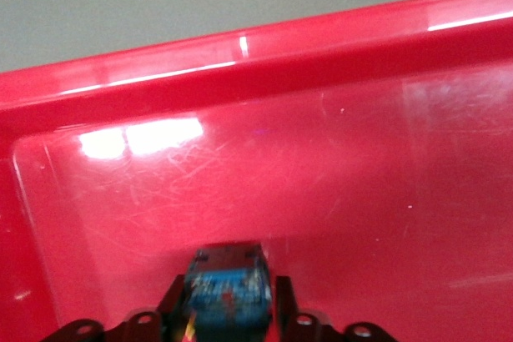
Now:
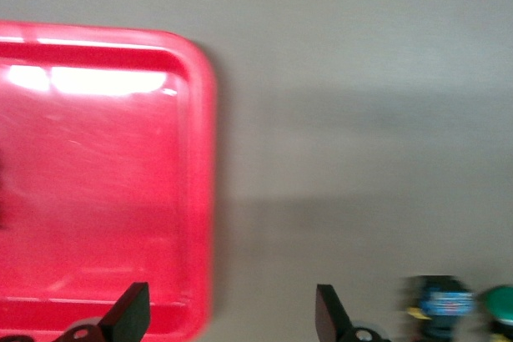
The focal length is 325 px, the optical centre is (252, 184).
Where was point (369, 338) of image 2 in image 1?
on the gripper
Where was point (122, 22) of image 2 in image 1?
out of view
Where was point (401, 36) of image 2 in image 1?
out of view
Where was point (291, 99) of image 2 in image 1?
out of view
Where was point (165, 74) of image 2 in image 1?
out of view
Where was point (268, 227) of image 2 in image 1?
out of view
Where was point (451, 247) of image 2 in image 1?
out of view
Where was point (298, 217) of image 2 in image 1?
out of view
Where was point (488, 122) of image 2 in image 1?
out of view
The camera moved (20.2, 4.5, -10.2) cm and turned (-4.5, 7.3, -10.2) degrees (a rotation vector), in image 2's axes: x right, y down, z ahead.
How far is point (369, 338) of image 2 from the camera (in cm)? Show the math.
In image 1: it moves with the camera, so can't triangulate
Depth by eye ≈ 10.6 cm
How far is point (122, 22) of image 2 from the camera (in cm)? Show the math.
In image 1: out of view, so can't triangulate
Depth by eye ≈ 24.5 cm
